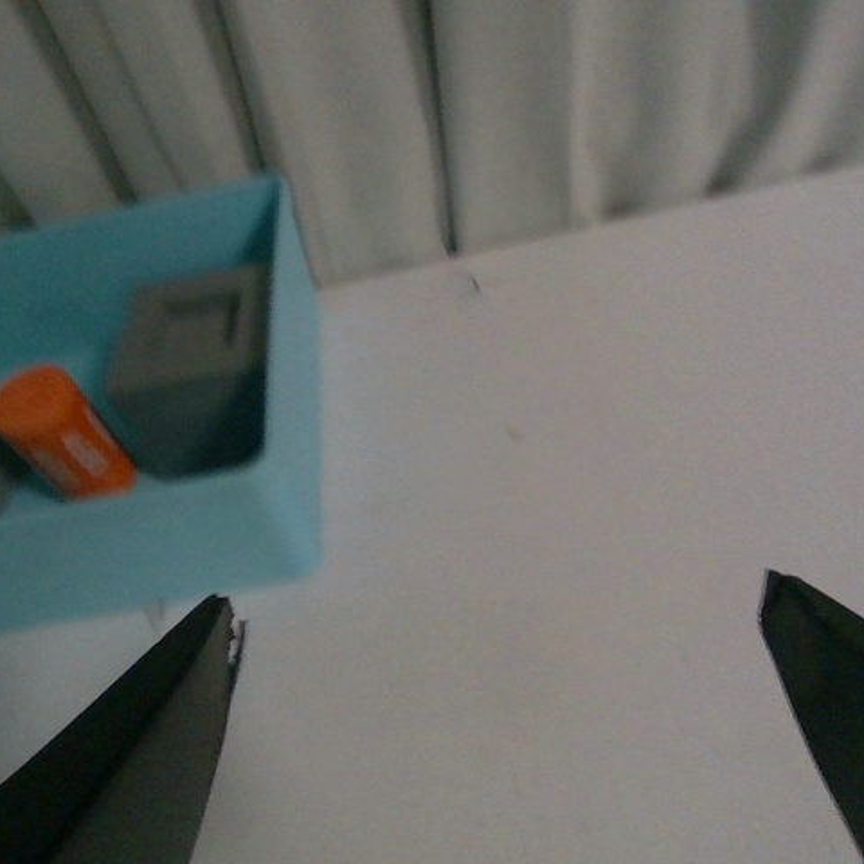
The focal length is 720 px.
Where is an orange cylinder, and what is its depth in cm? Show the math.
Pixel: (40, 409)
Edge pixels: (35, 466), (92, 409)
Size in pixels = sqrt((92 - 35)^2 + (466 - 409)^2) = 81 px
Actual size: about 4.2 cm
Depth = focal length * actual size / size in pixels = 720 * 4.2 / 81 = 37.3 cm
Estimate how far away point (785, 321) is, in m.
0.43
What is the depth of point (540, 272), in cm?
49.3
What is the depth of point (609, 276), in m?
0.48
